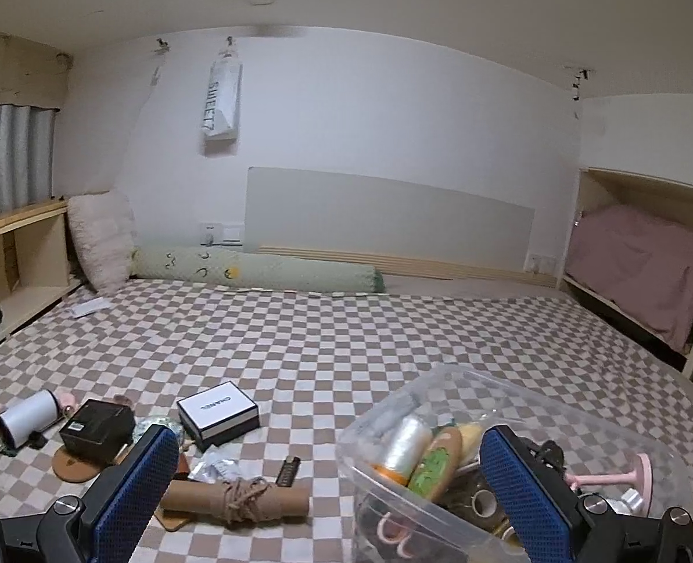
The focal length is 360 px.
Need to know if the spot at (391,202) is further from the camera than the spot at (158,341). Answer in JSON. -> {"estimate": true}
Which of these is closer to the viewer: the spot at (52,264) or the spot at (93,135)? Answer in JSON. -> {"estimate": "spot at (52,264)"}
So how far away from us is the spot at (525,339) in this picture? Give it in centimetres. Answer in JSON. -> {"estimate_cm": 100.6}
What distance is the spot at (462,359) from the camera at? Give it in centimetres. Answer in JSON. -> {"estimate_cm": 86.8}
Distance of the spot at (302,206) from the lens? Give it in centimetres. Answer in JSON. -> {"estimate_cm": 129.3}
what's the real distance the spot at (52,264) to the spot at (158,341)
Give it in centimetres. Answer in JSON. -> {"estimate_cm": 55.1}
Not the pixel distance, the real one: how far is the spot at (525,339) from the spot at (462,359)? Give it in centimetres. Answer in JSON. -> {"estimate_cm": 29.8}
How far do you reckon the spot at (302,206) is from the spot at (93,135)? Give it in centimetres. Answer in JSON. -> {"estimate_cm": 93.0}
